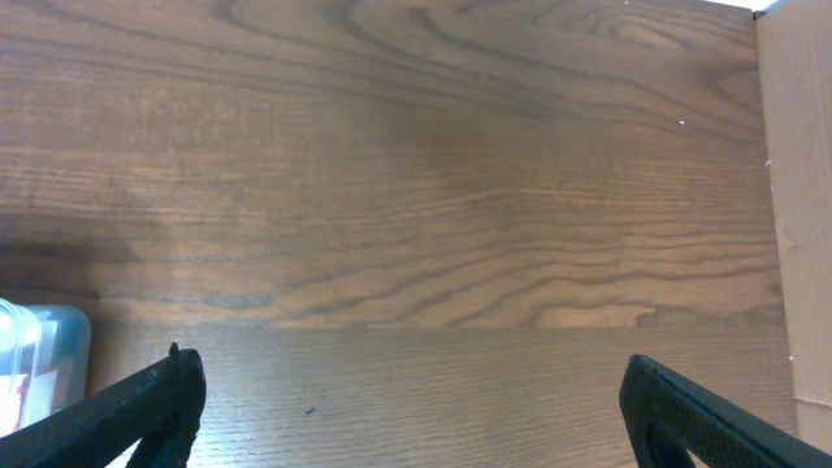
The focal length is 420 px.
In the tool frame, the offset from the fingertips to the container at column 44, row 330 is 215 millimeters to the left, 82 millimeters down and 124 millimeters forward.
